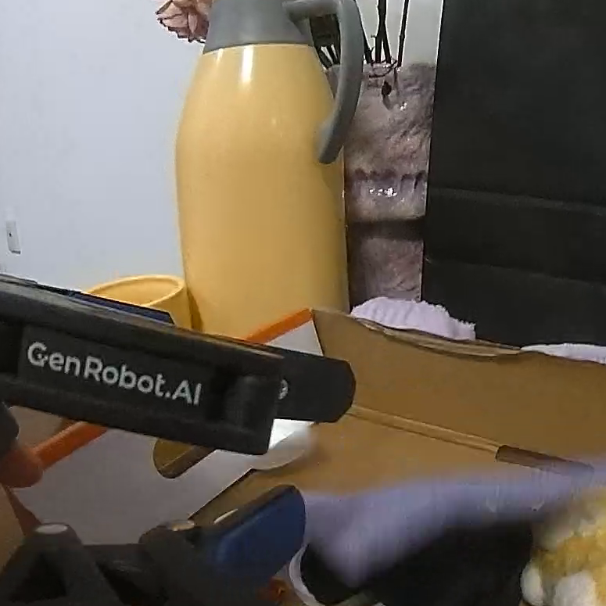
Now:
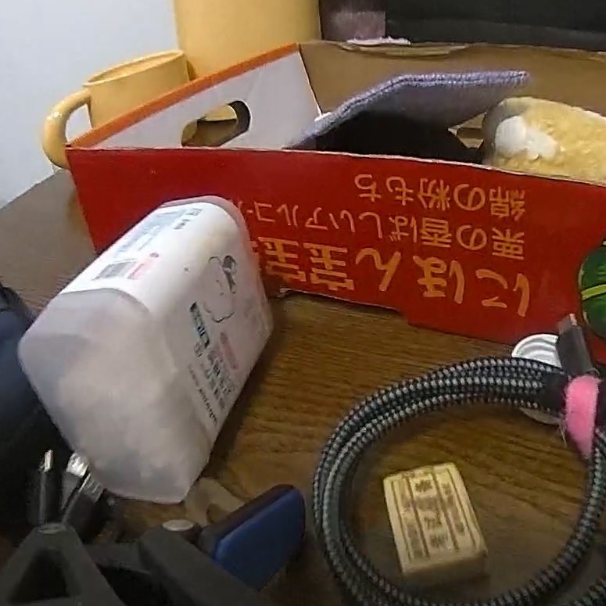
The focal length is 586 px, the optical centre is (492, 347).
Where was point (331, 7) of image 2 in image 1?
[361, 232]
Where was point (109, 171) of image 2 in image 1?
hidden
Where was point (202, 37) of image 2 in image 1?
[207, 272]
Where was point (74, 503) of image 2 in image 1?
out of view
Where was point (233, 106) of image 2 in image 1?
hidden
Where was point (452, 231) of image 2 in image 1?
out of view
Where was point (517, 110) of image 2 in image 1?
[584, 558]
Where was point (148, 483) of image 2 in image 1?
out of view
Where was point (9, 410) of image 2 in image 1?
out of view
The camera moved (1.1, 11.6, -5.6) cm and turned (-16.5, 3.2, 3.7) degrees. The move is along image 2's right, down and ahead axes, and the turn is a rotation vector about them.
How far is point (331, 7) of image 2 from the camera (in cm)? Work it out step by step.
In image 1: (361, 232)
Lens distortion: too large to triangulate
Depth by eye ~ 52.7 cm
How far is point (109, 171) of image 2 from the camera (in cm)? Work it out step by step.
In image 1: hidden, so can't triangulate
Depth by eye ~ 22.0 cm
